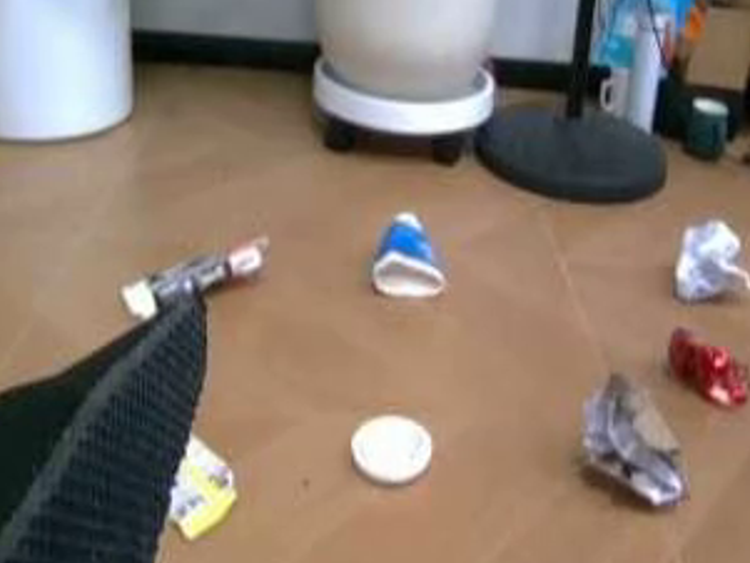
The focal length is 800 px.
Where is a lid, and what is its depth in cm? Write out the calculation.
Pixel: (392, 444)
Opposite edges: (350, 450), (432, 450)
Size in the image = 432 − 350 = 82 px
Actual size ≈ 9.7 cm
Distance from the camera = focal length × actual size ÷ size in the image = 800 × 9.7 ÷ 82 = 94.6 cm
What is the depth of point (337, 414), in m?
1.01
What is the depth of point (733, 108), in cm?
192.4
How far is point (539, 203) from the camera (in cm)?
158.3
